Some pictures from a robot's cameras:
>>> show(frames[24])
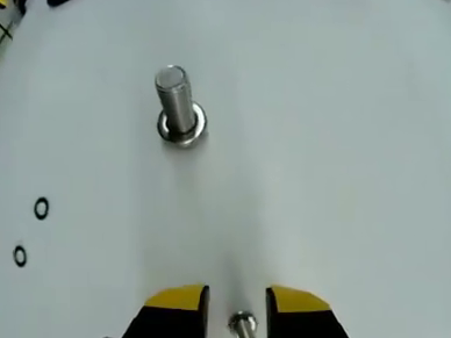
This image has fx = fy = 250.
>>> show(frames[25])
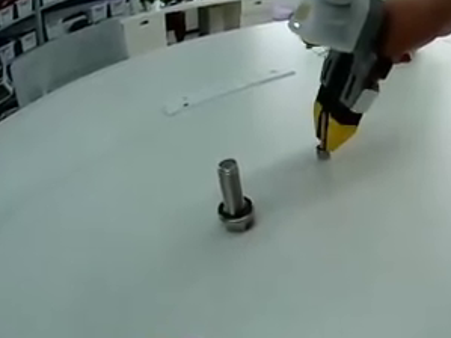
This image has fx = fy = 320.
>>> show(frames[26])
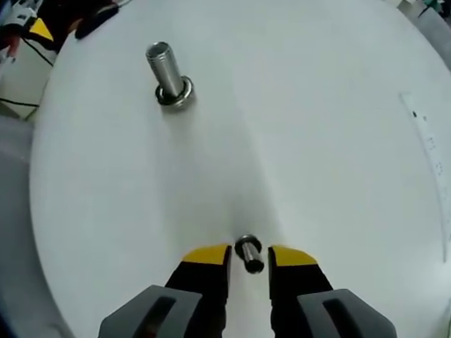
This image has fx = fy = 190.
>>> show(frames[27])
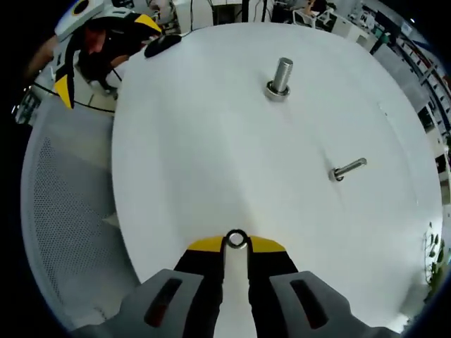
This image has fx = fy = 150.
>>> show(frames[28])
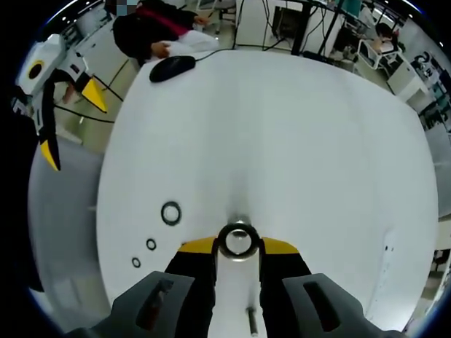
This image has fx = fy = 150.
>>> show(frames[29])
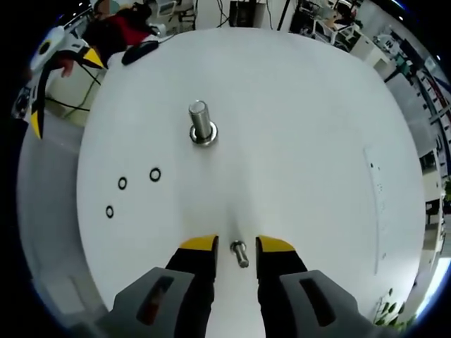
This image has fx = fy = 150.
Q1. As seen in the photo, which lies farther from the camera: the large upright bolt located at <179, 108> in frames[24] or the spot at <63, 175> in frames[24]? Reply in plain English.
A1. I'd go with the spot at <63, 175> in frames[24].

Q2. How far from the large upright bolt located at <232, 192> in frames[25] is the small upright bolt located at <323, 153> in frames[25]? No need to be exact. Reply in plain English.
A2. Just about 151 millimeters.

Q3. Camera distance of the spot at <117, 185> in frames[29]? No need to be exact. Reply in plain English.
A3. The depth is 177 millimeters.

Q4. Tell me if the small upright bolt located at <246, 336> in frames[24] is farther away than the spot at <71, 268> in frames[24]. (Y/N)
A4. N

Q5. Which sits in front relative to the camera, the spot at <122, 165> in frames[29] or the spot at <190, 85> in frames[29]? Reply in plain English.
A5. It's the spot at <122, 165> in frames[29].

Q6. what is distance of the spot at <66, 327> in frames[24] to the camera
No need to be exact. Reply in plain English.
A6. 137 millimeters or so.

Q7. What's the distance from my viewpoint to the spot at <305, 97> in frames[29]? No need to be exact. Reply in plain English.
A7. I'd estimate 228 millimeters.

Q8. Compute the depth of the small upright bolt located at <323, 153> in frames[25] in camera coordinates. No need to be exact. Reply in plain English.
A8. Estimated at 376 millimeters.

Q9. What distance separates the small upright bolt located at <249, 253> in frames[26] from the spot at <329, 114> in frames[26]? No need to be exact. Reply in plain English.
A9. Roughly 151 millimeters.

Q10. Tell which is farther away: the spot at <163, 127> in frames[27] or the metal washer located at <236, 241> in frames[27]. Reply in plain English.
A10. The spot at <163, 127> in frames[27] is more distant.

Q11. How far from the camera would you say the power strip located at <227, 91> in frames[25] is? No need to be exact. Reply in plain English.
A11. About 614 millimeters.

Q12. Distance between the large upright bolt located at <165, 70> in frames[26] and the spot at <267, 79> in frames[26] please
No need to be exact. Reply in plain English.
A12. It's about 104 millimeters.

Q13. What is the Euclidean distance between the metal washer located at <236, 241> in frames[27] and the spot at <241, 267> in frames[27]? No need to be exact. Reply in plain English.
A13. It's about 45 millimeters.

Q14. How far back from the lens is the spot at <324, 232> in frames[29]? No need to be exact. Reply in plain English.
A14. About 175 millimeters.

